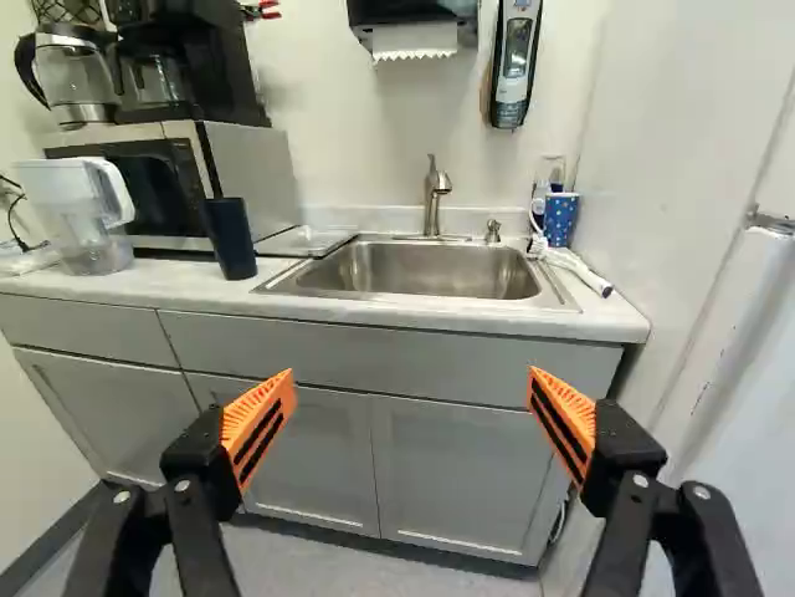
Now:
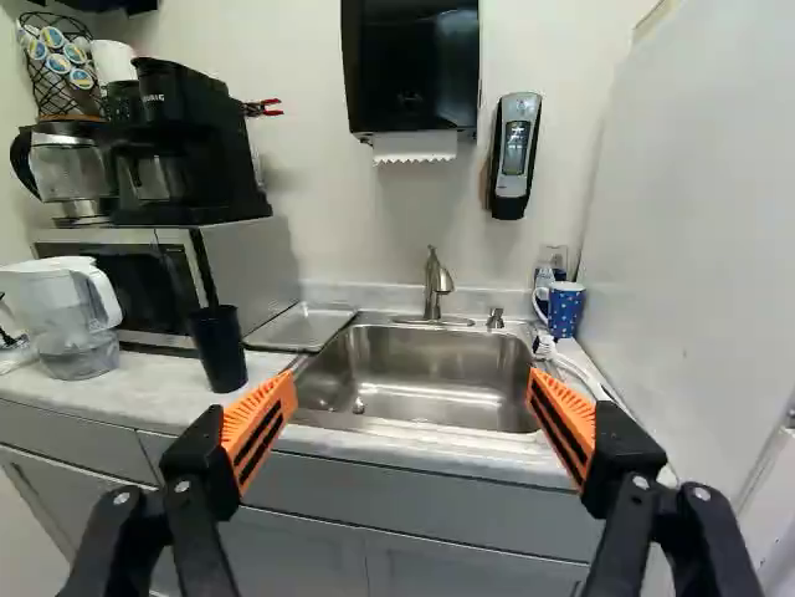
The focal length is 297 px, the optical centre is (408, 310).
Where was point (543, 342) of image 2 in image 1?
[536, 241]
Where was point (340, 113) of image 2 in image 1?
[340, 20]
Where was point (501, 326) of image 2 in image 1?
[497, 240]
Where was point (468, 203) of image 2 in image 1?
[469, 115]
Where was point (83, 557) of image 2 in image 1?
on the gripper
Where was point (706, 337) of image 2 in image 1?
[685, 184]
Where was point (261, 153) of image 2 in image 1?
[259, 66]
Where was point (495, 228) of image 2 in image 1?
[494, 141]
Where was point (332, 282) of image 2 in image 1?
[333, 205]
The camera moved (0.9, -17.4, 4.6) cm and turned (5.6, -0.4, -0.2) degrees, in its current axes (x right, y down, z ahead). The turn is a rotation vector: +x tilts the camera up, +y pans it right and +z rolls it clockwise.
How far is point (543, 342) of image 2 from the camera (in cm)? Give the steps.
Match in image 1: (536, 241)
Lens distortion: small
With the camera's turn undone = (536, 241) rotated by (-5.6, 0.4, 0.2) degrees = (536, 271)
Disparity in y = 271 - 342 = -71 px
Pixels from centre = 271 - 310 = -39 px
Depth = (focal length × move down - pixels from centre × move ahead) / disparity = (297 × (-17.4) - (-39) × 4.6) / (-71) = (-5167.8 - (-179.4)) / (-71) = -4988.4 / (-71) = 70.3 cm
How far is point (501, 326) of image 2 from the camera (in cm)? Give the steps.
Match in image 1: (497, 240)
Lens distortion: small
With the camera's turn undone = (497, 240) rotated by (-5.6, 0.4, 0.2) degrees = (498, 270)
Disparity in y = 270 - 326 = -56 px
Pixels from centre = 270 - 310 = -40 px
Depth = (focal length × move down - pixels from centre × move ahead) / disparity = (297 × (-17.4) - (-40) × 4.6) / (-56) = (-5167.8 - (-184)) / (-56) = -4983.8 / (-56) = 89.0 cm
